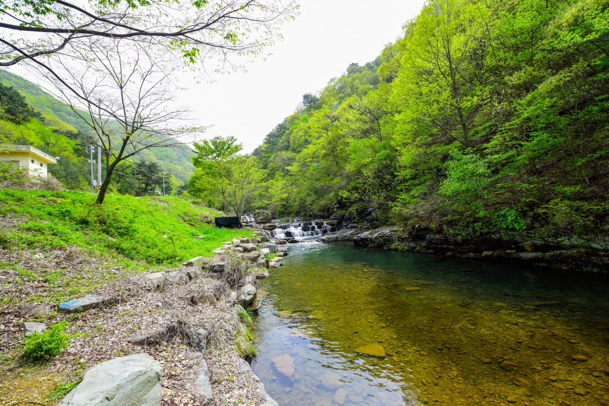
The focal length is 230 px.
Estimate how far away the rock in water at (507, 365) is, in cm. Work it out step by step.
Edges: (499, 364), (516, 367)
Physical size ≈ 23.7 cm
Size in pixels = sqrt((516 - 499)^2 + (367 - 364)^2) = 17 px
Distance = focal length * physical size / size in pixels = 230 * 23.7 / 17 = 320.6 cm
